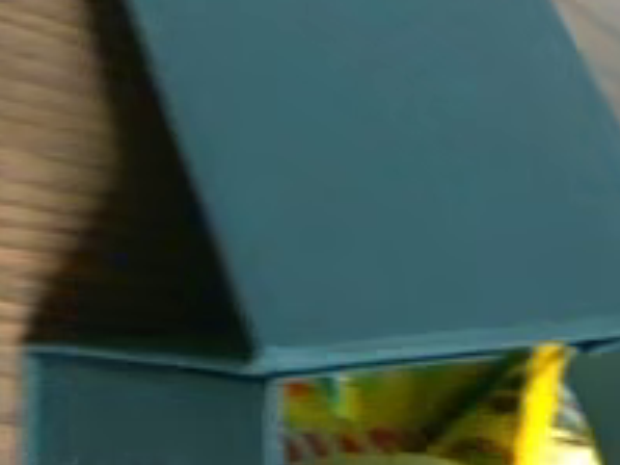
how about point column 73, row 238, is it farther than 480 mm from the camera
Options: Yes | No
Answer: No
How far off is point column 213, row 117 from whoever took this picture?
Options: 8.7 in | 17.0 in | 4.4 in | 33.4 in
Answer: 8.7 in
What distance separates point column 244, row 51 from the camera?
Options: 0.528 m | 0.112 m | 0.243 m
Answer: 0.243 m
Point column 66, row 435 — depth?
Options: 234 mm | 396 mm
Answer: 234 mm
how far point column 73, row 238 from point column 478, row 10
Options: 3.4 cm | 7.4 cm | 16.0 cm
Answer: 16.0 cm
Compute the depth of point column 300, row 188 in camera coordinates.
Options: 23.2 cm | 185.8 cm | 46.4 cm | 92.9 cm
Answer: 23.2 cm
